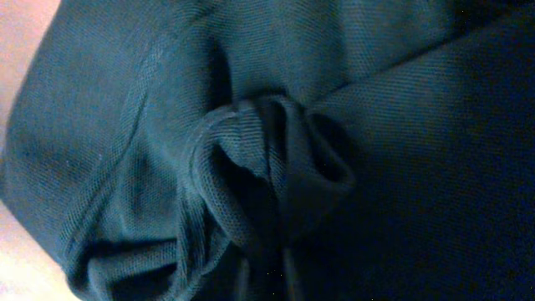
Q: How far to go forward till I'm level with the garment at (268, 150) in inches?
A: Around 0.7 in forward.
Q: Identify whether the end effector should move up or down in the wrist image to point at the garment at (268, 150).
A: Looks like up.
